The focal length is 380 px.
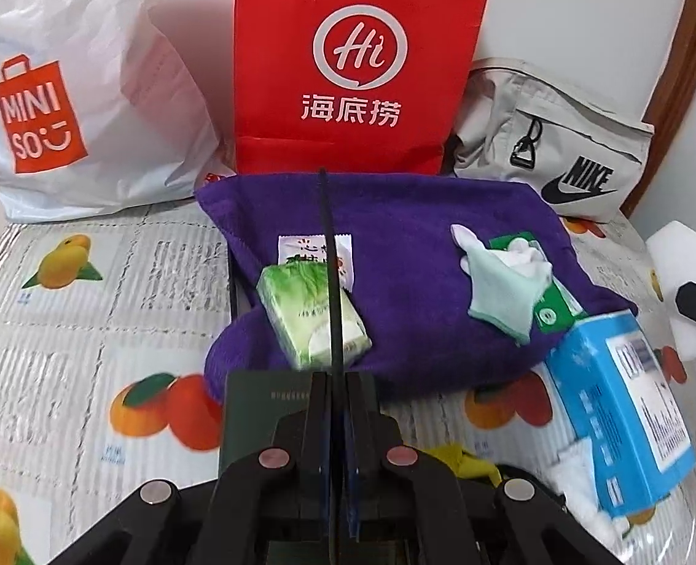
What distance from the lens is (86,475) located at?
17.0 cm

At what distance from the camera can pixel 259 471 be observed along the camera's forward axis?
70mm

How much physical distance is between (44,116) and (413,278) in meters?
0.338

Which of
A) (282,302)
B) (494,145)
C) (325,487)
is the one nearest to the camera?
(325,487)

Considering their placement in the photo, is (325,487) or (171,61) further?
(171,61)

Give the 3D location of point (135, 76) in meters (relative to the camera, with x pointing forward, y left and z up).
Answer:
(0.216, 0.155, 0.153)

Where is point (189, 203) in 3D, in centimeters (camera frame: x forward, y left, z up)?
(34.6, 15.7, 7.9)

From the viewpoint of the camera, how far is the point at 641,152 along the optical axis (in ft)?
1.396

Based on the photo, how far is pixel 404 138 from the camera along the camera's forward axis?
1.213 feet

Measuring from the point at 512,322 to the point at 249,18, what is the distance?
1.069ft

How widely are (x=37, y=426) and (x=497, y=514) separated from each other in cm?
27.4

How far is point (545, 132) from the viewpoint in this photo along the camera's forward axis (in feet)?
1.237

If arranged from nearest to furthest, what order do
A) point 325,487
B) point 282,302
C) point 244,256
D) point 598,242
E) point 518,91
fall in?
point 325,487 → point 282,302 → point 244,256 → point 518,91 → point 598,242

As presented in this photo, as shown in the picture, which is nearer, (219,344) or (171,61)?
(219,344)

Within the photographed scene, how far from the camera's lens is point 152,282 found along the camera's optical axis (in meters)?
0.278

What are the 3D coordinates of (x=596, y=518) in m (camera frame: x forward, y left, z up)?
(0.185, -0.179, -0.166)

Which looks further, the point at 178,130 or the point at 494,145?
the point at 494,145

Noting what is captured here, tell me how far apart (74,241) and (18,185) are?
0.086 m

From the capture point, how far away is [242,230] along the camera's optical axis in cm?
29.4

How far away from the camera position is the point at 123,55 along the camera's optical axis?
0.638ft

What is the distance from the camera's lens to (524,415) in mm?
256

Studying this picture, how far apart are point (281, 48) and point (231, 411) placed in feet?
0.967

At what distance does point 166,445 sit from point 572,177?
1.656ft
